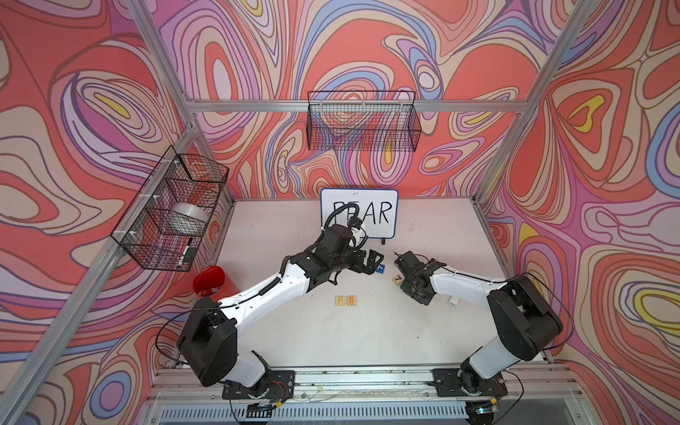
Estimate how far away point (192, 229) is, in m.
0.75
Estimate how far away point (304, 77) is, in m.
0.86
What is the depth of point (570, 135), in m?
0.76
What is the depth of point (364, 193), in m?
0.99
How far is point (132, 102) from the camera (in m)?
0.69
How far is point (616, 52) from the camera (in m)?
0.64
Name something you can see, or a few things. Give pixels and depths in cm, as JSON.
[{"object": "white tape roll", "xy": [185, 217], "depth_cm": 70.6}]
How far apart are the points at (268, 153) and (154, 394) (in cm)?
88.0
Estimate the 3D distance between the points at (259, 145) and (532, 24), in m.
0.97
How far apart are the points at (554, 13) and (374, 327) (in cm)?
106.8
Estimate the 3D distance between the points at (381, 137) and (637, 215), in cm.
75.1
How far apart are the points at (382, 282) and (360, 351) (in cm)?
24.5
